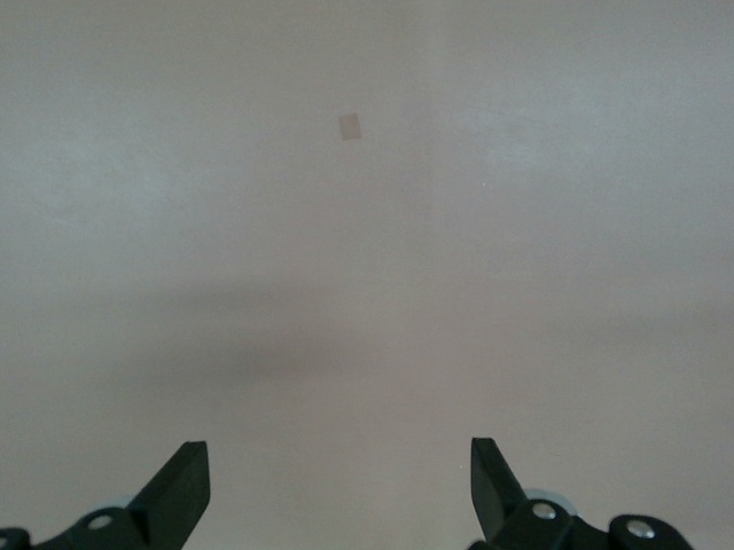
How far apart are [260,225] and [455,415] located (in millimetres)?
359

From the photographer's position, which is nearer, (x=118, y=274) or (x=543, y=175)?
(x=543, y=175)

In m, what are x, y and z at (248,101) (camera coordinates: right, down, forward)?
(-0.148, -0.216, 0.534)

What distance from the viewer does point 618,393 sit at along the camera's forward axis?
0.583 meters

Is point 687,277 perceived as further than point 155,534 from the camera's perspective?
Yes

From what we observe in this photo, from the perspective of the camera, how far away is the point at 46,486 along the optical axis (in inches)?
25.37

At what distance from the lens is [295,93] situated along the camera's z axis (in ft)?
1.738

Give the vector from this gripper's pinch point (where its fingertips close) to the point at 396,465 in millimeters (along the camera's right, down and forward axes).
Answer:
(46, 196, 452)

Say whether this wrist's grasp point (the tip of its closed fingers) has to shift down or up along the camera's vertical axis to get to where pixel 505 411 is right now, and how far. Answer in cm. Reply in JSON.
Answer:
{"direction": "down", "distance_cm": 11.5}

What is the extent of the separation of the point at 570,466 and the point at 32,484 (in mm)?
770

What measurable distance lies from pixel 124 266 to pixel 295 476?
369 millimetres

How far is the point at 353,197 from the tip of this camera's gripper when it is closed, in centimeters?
41.9

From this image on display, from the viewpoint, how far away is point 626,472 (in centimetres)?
60.3

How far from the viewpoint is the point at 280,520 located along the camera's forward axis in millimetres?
641

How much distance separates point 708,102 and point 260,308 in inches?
23.36

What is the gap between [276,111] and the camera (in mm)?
535

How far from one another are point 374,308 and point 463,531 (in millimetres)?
351

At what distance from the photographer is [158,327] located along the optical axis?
59.3 centimetres

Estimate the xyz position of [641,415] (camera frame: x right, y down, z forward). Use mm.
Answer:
(361, 181, 587)

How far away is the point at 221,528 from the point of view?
2.123 feet

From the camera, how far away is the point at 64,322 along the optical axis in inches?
23.50

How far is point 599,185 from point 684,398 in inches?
12.07

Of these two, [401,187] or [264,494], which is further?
[264,494]

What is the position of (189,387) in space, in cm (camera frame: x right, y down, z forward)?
(-24.8, 14.8, 60.7)

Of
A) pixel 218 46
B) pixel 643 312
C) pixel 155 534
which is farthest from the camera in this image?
pixel 643 312

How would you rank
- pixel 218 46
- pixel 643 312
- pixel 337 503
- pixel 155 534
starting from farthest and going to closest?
pixel 337 503
pixel 643 312
pixel 218 46
pixel 155 534

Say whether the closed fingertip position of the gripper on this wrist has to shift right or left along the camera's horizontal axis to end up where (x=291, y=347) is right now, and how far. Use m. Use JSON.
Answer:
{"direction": "left", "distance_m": 0.094}
